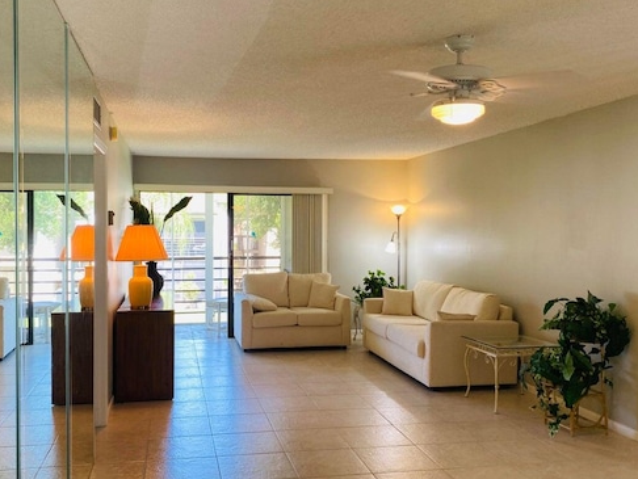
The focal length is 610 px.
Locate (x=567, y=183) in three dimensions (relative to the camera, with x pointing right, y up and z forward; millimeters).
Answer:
(2037, 462, 5166)

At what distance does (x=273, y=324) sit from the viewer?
7.18 meters

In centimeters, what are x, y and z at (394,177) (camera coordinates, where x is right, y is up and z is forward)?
(106, 87, 874)

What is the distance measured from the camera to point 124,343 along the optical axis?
495 cm

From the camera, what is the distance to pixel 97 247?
4073mm

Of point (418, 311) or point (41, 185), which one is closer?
point (41, 185)

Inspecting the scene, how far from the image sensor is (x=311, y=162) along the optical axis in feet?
28.0

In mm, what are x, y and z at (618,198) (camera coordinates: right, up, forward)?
(2175, 294, 4591)

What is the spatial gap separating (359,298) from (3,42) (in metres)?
6.79

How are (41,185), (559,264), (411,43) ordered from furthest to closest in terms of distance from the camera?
(559,264), (411,43), (41,185)

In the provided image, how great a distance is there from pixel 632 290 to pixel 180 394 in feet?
11.9

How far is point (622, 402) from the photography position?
178 inches

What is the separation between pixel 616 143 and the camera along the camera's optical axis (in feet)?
15.2

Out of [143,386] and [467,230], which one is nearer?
[143,386]

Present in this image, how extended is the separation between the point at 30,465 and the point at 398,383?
13.9 ft

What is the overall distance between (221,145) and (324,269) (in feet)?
8.28

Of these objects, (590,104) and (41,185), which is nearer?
(41,185)

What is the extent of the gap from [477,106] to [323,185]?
5.29 meters

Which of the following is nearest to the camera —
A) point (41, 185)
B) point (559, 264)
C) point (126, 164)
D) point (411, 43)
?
point (41, 185)

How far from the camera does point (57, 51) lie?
102 inches

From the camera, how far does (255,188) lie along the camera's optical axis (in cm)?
835

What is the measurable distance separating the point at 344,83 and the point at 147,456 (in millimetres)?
2704

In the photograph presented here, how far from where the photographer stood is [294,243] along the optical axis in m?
8.47
